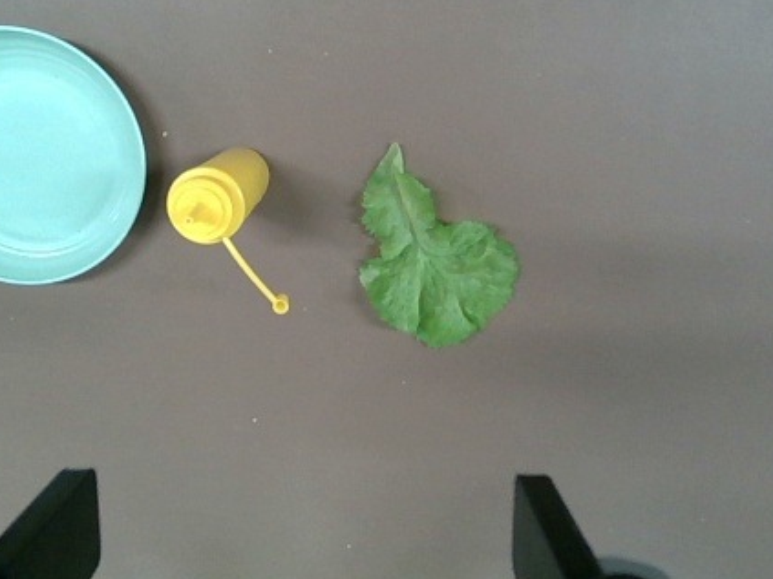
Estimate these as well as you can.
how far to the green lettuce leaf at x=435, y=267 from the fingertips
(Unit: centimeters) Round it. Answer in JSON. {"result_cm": 42}
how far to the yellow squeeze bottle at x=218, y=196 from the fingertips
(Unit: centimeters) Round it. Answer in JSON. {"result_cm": 27}
